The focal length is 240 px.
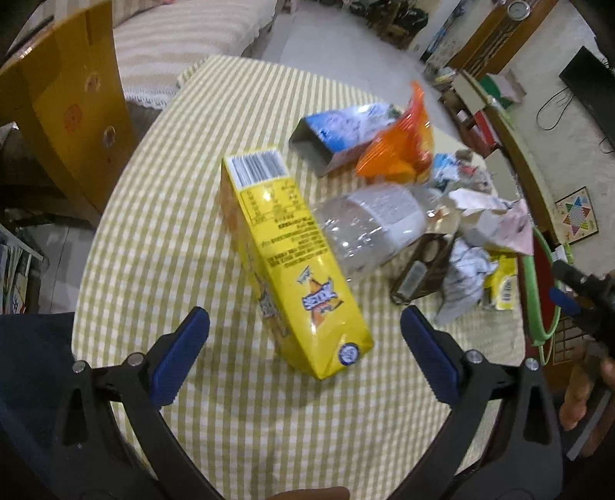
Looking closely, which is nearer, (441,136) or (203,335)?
(203,335)

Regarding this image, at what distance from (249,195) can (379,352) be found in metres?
0.147

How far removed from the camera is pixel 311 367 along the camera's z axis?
0.098 meters

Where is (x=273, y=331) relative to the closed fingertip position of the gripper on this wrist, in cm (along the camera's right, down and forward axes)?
(-2.0, 2.0, 0.7)

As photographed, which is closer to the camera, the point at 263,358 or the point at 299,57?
the point at 263,358

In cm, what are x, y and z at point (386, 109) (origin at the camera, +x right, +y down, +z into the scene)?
(9.1, -15.0, 22.9)

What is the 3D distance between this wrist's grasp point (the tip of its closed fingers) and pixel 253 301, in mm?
41

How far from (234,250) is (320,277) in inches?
2.98

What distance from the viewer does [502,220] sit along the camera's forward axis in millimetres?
152

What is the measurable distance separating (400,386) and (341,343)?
106 millimetres

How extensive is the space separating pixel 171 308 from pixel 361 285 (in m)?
0.140

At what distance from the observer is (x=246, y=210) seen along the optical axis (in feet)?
0.371

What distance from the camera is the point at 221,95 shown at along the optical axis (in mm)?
217

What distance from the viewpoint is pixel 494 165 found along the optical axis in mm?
1054

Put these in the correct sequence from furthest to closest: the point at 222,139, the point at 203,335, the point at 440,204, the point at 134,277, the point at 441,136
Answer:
the point at 441,136 > the point at 222,139 > the point at 440,204 > the point at 134,277 > the point at 203,335

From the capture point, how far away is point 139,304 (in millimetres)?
125

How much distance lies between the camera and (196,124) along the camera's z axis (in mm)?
192

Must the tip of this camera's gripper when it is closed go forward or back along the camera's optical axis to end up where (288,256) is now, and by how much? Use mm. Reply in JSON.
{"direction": "back", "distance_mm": 20}

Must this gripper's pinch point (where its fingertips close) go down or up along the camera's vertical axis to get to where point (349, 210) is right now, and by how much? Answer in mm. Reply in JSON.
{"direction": "up", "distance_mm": 53}

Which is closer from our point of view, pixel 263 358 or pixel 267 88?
pixel 263 358

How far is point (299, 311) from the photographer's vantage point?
0.104m

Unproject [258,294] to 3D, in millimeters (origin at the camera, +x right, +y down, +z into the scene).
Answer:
(-30, 33, 143)

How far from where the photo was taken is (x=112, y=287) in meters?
0.120

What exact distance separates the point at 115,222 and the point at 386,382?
0.799ft

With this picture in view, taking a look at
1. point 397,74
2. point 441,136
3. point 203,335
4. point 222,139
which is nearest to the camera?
point 203,335

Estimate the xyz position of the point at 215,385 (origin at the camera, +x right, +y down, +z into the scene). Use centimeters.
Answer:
(-5.8, 9.2, 12.3)

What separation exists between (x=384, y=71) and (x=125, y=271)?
2.024m
